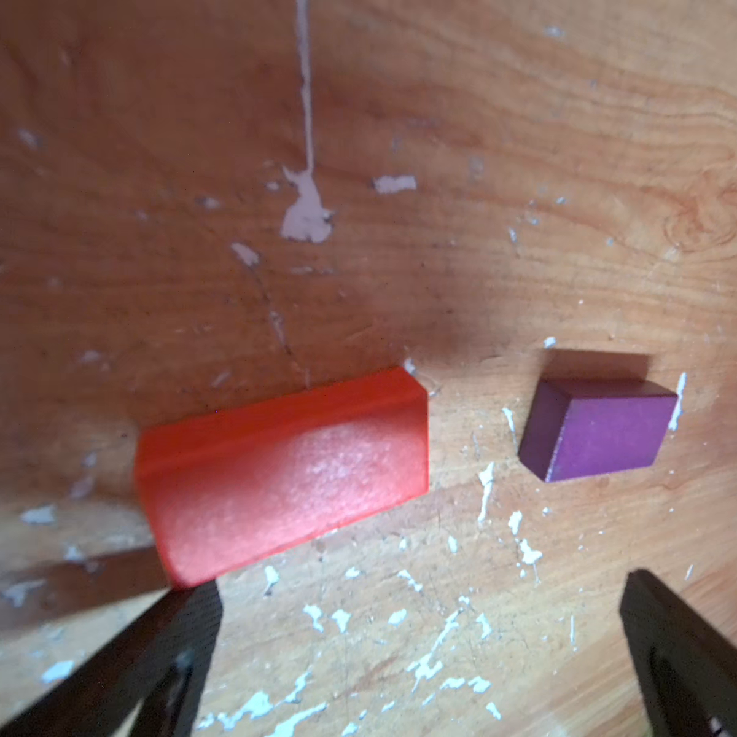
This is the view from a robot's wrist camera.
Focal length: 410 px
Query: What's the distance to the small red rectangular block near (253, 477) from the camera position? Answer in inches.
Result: 3.3 inches.
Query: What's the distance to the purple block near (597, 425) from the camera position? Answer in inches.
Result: 5.2 inches.
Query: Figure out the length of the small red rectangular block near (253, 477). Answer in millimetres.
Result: 59 millimetres.
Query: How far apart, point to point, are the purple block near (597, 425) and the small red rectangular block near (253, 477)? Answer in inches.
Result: 4.1 inches.
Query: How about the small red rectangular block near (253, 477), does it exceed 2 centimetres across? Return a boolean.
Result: True
